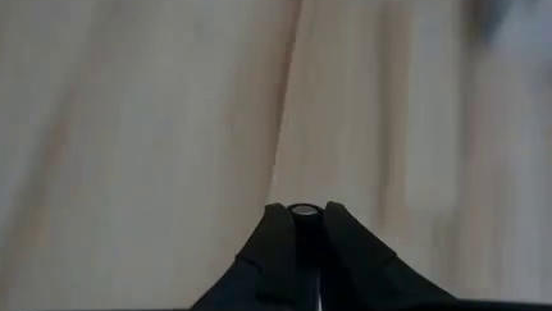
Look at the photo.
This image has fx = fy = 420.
Estimate the camera's range to the battery at (x=306, y=213). [millimetres] -> 99
What's the length of the vector from the battery at (x=306, y=213) to the spot at (x=509, y=111) in millimetres? -> 296
From this vantage point, how far off is the spot at (x=72, y=97) in millimetres? -> 244
At what distance from the camera does the spot at (x=242, y=136) appear in millimetres? -> 266
Find out if the spot at (x=509, y=111) is farther than 700 mm from the camera
True or false? -> false
In the actual world, the spot at (x=242, y=136) is how far from the spot at (x=372, y=225) in millimetres? -> 100
